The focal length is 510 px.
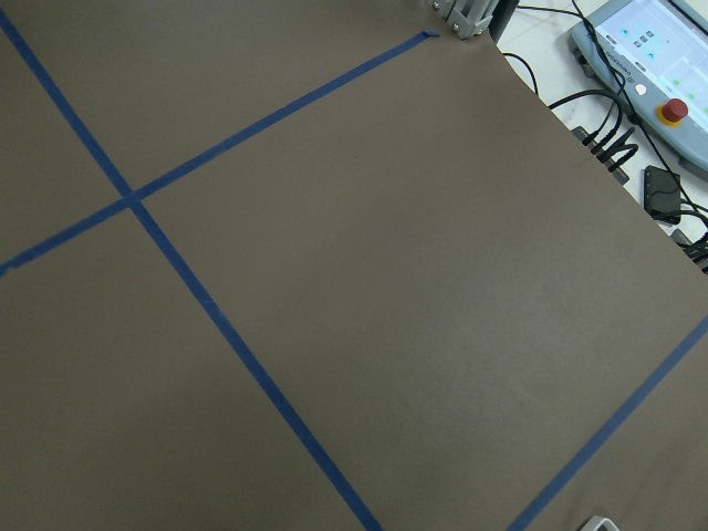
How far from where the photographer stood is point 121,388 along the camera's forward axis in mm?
374

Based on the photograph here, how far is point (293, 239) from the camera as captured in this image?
43.8cm

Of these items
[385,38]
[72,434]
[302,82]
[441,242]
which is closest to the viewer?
[72,434]

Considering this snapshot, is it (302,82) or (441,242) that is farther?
(302,82)

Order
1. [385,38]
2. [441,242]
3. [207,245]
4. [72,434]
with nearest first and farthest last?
[72,434]
[207,245]
[441,242]
[385,38]

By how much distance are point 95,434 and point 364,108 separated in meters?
0.36

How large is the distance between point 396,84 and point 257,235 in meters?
0.21

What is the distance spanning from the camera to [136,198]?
425 millimetres

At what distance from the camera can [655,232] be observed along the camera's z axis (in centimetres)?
51.0

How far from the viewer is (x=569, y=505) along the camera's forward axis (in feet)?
1.33

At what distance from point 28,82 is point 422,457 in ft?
1.50

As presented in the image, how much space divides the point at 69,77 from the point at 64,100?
0.077 feet

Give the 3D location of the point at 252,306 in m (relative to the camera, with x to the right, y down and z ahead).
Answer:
(-0.083, 0.035, 0.413)

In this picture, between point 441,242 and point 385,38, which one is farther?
point 385,38

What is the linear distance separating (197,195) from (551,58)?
0.54m

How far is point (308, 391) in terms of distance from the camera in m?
0.40

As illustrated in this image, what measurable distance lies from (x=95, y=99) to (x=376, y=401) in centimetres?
35.5

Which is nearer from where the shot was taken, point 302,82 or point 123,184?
point 123,184

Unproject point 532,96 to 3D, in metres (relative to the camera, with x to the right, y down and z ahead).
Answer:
(0.187, -0.176, 0.540)

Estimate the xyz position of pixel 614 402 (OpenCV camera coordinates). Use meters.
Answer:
(0.224, 0.120, 0.442)

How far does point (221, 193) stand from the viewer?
1.445 ft

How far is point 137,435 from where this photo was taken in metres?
0.37

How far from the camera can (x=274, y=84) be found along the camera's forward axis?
0.49 metres
